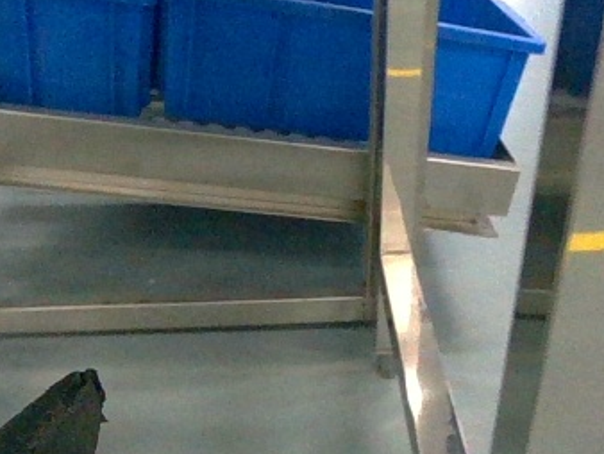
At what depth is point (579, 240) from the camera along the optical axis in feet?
0.81

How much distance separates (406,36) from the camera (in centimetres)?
70.5

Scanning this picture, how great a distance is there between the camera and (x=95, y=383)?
0.11 metres

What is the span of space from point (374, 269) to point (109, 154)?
1.183 ft

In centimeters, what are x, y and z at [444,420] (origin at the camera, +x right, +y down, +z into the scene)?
(12.1, 16.7, 60.9)

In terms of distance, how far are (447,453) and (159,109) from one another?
0.57m

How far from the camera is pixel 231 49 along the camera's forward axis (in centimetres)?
87.2

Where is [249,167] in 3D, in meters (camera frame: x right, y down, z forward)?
(-0.067, -0.076, 0.911)

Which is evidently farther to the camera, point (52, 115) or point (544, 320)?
point (52, 115)

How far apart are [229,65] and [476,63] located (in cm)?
30.4

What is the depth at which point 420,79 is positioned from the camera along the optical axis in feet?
2.38

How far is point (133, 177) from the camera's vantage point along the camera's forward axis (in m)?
0.91

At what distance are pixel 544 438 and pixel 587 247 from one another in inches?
3.80

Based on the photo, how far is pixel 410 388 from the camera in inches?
25.23

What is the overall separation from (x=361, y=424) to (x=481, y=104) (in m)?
0.43

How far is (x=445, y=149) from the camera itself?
36.91 inches

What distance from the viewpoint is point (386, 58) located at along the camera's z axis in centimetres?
71.7

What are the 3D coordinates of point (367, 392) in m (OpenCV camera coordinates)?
(0.083, 0.212, 0.914)

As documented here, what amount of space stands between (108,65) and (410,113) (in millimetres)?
381
